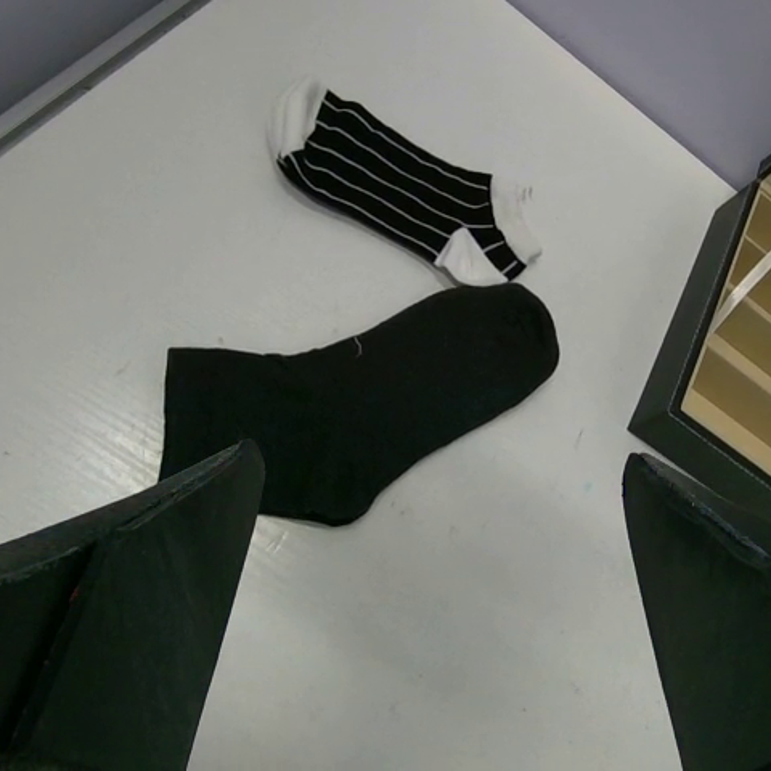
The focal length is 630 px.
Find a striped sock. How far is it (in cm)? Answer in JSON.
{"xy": [453, 216], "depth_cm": 43.0}
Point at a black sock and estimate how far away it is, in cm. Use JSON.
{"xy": [342, 416], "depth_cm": 35.7}
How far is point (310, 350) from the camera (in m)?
0.36
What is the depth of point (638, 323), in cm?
47.7
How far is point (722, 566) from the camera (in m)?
0.09
